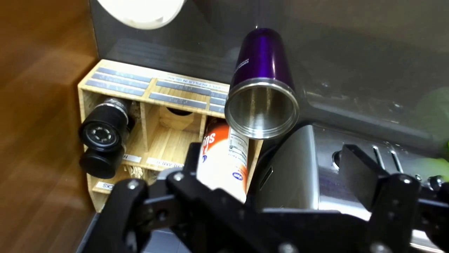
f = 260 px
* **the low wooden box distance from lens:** 20 in
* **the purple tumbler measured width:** 3 in
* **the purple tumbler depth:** 13 in
